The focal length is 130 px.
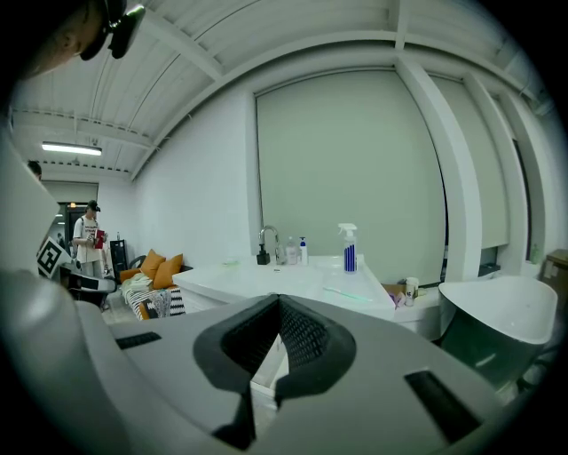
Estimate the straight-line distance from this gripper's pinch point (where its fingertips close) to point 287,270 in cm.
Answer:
71.0

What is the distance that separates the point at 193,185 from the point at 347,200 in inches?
59.64

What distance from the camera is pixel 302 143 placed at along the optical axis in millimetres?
1010

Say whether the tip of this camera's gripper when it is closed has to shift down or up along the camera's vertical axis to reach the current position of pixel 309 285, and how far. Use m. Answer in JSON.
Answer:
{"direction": "down", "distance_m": 0.186}

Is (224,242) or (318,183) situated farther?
(224,242)

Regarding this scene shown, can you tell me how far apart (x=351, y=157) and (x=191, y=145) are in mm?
1786

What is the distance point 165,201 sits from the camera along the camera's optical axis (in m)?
1.590

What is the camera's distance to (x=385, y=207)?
82.0cm

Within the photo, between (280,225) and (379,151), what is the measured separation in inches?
38.61

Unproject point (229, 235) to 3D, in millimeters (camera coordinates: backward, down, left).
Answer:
(-1095, 47, 437)

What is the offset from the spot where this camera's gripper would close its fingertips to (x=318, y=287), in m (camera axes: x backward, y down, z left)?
(-0.398, 0.180, -0.156)

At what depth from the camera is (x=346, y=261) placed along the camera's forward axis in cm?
61.2

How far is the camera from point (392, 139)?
745mm

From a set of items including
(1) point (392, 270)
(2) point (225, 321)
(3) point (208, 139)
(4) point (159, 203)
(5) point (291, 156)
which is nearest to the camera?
(2) point (225, 321)

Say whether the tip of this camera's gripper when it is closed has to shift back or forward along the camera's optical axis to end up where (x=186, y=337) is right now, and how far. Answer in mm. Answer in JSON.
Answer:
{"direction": "back", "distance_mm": 63}

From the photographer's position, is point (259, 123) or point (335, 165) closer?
point (335, 165)

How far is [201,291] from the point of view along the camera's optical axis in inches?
20.71

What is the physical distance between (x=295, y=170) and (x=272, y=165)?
223mm

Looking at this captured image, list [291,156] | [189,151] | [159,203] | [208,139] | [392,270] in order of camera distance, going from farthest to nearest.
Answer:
1. [159,203]
2. [189,151]
3. [208,139]
4. [291,156]
5. [392,270]

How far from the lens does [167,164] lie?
1.599 meters

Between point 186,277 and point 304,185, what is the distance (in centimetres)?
101.8

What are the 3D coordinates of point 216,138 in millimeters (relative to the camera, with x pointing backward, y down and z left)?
(-1145, -936, 655)

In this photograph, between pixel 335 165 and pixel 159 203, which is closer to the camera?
pixel 335 165

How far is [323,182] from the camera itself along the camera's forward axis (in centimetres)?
97.1

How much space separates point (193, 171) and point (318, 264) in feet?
5.194

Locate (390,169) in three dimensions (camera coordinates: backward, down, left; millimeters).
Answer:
(-780, -445, -812)

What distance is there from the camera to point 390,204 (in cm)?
80.4
